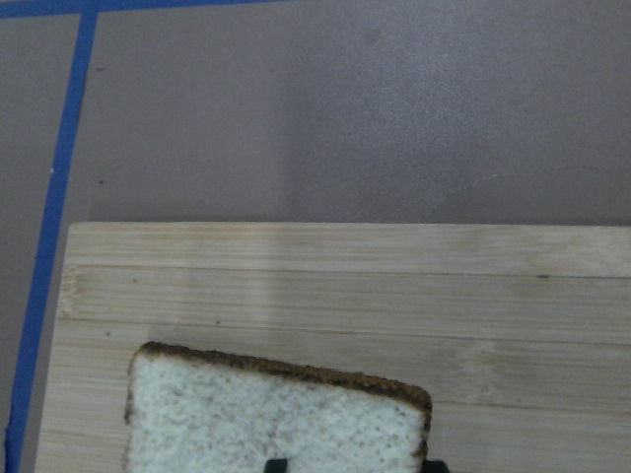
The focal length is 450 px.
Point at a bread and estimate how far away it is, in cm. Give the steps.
Pixel: (209, 411)
Opposite edges: (127, 407), (430, 407)
Size in pixels = 430 − 127 = 303 px
Real size ≈ 11.2 cm
Distance = focal length × real size / size in pixels = 450 × 11.2 / 303 = 16.6 cm
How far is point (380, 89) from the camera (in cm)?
20.9
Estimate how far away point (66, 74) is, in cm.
23.9
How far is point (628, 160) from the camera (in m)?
0.186
